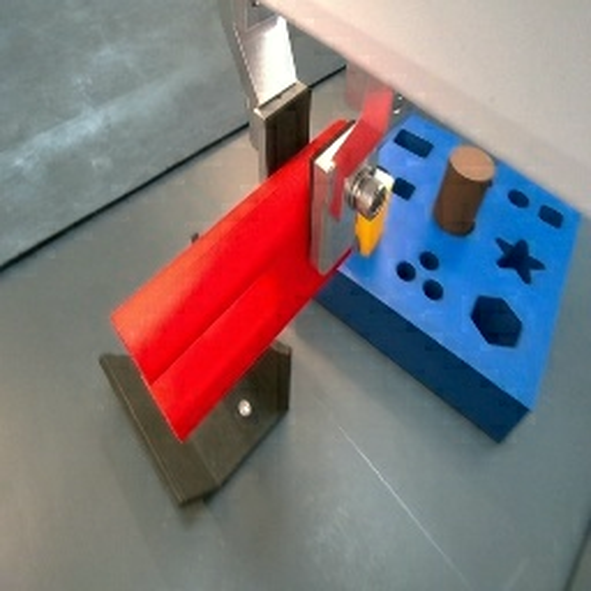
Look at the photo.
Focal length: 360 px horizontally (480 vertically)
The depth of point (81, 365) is 32.8 cm.
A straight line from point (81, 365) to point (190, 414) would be 25.1 cm long.
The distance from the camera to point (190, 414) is 13.1 cm.
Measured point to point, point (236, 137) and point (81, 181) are 20.1 cm apart.
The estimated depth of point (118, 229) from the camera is 41.2 cm.
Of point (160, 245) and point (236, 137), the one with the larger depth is point (236, 137).
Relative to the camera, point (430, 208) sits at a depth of 36.9 cm.
